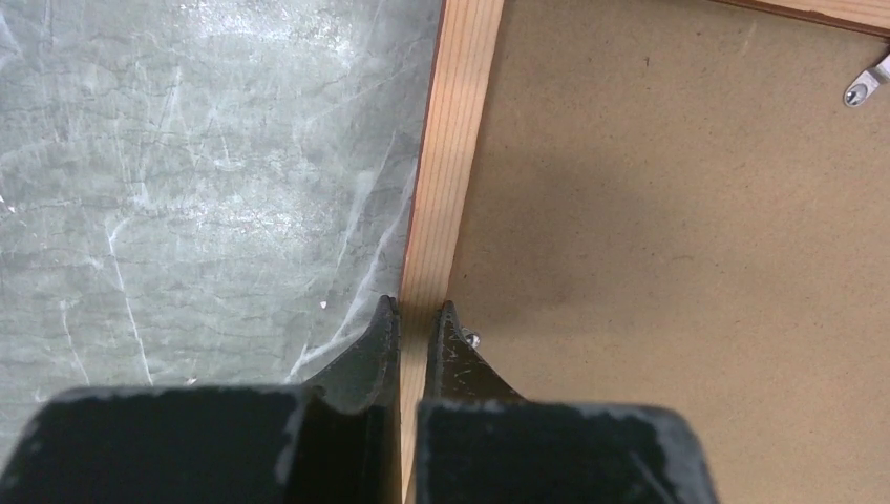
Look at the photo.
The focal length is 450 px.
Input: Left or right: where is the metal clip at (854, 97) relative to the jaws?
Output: Right.
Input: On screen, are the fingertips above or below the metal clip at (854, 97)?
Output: Below.
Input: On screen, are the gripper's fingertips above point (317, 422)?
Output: Yes.
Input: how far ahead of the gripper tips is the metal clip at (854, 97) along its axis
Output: Approx. 0.046m.
